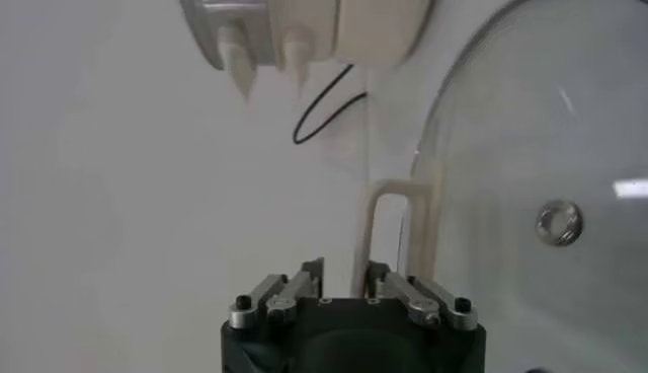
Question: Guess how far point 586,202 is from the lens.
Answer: Around 17.4 cm.

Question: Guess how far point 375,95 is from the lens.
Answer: Around 57.6 cm.

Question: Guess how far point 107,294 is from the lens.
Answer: Around 55.8 cm.

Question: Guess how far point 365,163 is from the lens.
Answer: Around 60.4 cm.

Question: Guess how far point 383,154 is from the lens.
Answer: Around 54.6 cm.

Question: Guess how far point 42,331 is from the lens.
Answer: Around 54.8 cm.

